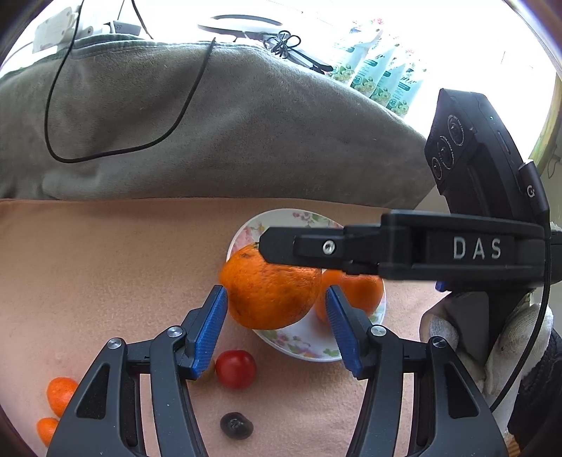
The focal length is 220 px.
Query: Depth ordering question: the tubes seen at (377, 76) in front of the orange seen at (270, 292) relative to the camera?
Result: no
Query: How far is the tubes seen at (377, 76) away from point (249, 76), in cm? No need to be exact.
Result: 36
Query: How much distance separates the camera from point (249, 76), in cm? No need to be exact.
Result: 17
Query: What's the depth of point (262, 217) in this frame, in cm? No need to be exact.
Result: 24
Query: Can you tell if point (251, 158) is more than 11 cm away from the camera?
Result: yes
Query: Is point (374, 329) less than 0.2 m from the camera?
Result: yes
